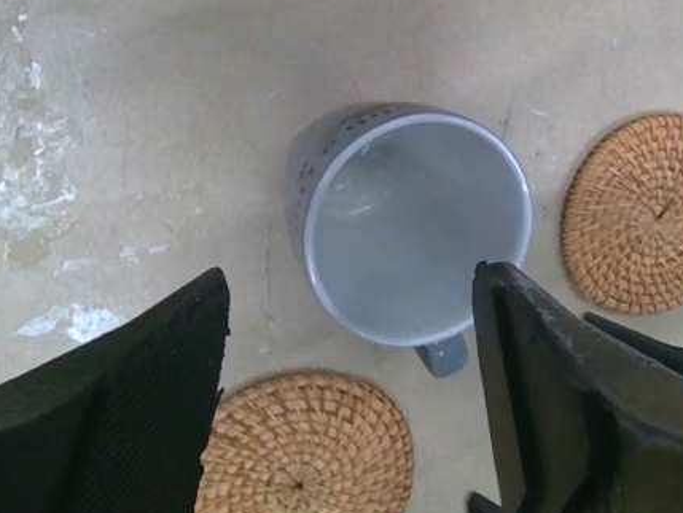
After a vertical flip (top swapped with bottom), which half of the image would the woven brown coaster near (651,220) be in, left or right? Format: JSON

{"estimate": "right"}

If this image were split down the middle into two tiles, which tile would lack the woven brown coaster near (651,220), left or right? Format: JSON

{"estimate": "left"}

